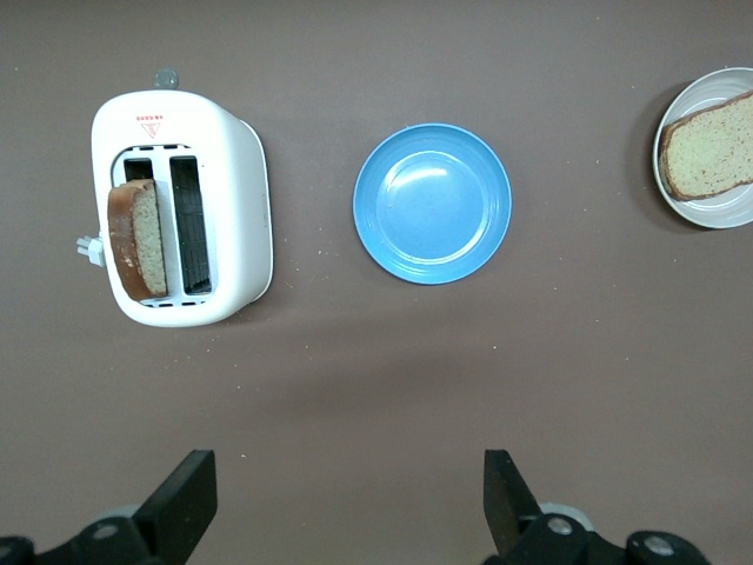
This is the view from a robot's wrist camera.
### Tell me which way, left or right, the TCP should go for the toaster @ x=240, y=211.
left

### Is the toaster @ x=240, y=211 beyond where the jaws end up after a 0.5 meters advance along their pointing direction? Reply YES or NO.
NO

